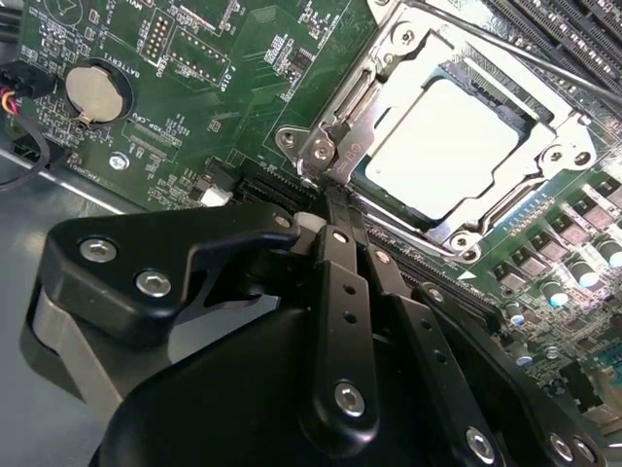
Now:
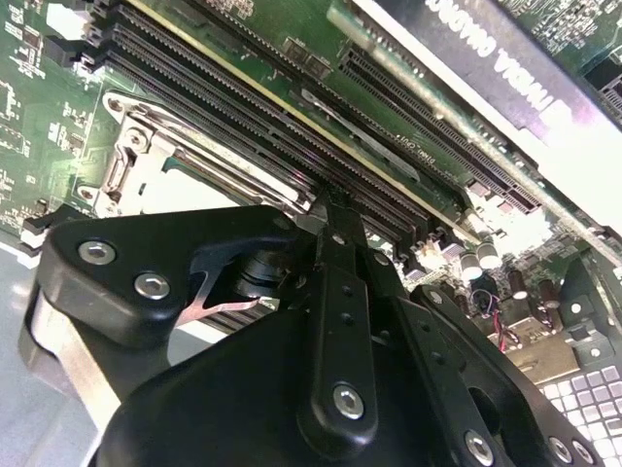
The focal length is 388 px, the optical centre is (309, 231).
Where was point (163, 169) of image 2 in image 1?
[424, 85]
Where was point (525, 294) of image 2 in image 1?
out of view
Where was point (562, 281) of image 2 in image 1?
out of view
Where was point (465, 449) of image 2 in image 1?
on the gripper
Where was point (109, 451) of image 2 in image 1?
on the gripper
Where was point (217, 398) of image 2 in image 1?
on the gripper
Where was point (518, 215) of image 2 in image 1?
out of view
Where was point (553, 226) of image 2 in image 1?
out of view
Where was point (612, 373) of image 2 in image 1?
out of view
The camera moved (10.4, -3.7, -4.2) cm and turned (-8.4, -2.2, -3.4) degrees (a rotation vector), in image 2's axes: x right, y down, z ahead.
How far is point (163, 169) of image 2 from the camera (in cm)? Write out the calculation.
In image 1: (424, 85)
Lens distortion: small
Corrected for the turn = (424, 85) rotated by (8.4, 2.2, 3.4) degrees = (460, 22)
Parallax in x = 460 − 163 = 297 px
Pixels from centre = 460 − 309 = 151 px
Depth = (focal length × move right − pixels from centre × move ahead) ÷ parallax = (388 × 10.4 − 151 × (-4.2)) ÷ 297 = (4035.2 − (-634.2)) ÷ 297 = 4669.4 ÷ 297 = 15.7 cm
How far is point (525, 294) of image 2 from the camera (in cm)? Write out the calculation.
In image 1: out of view, so can't triangulate
Estimated depth ≈ 16.7 cm
